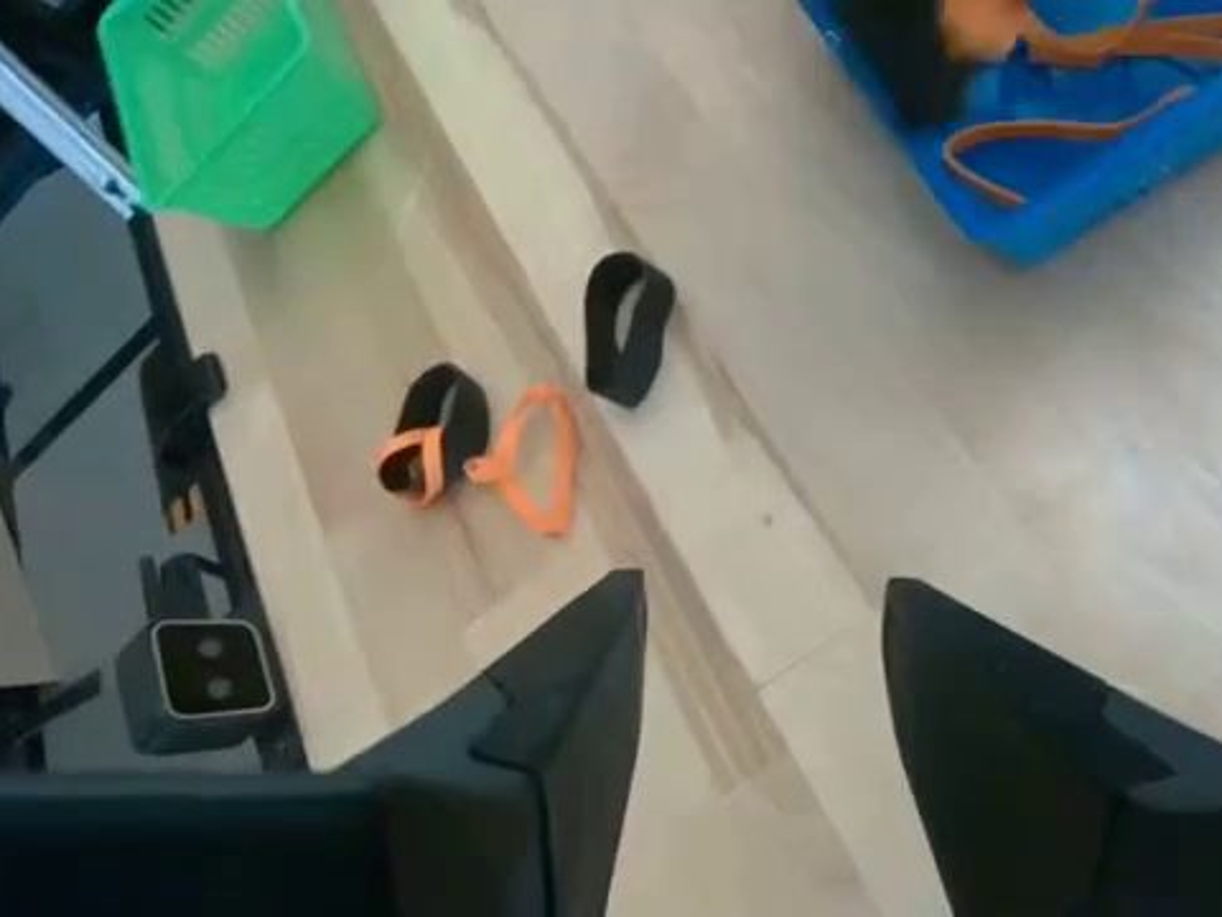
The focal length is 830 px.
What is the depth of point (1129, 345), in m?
0.23
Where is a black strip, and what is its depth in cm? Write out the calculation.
Position in the image: (625, 365)
Endpoints: (607, 399), (639, 258)
Span in pixels = sqrt((639 - 607)**2 + (399 - 258)**2) = 145 px
True span ~ 5.2 cm
Depth = focal length * true span / span in pixels = 830 * 5.2 / 145 = 29.8 cm
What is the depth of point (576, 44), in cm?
35.1
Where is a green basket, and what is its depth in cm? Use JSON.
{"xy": [235, 72], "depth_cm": 45.9}
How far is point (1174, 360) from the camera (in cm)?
22.5
